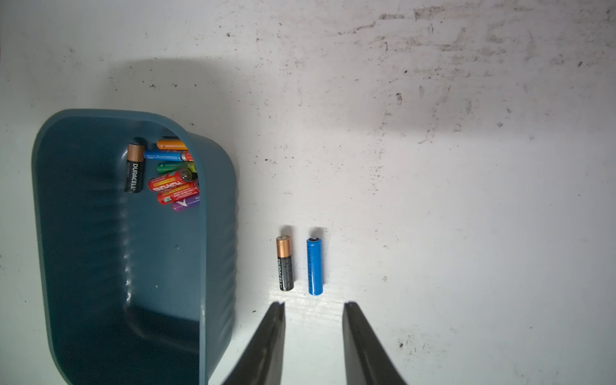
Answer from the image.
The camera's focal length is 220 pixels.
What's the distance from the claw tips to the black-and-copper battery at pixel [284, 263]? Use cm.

11.0

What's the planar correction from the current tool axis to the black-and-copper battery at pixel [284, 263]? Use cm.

left: 2.3, down: 5.8

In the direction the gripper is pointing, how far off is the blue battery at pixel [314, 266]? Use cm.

8.5

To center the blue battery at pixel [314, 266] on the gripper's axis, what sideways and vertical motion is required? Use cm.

right: 0.5, down: 5.7

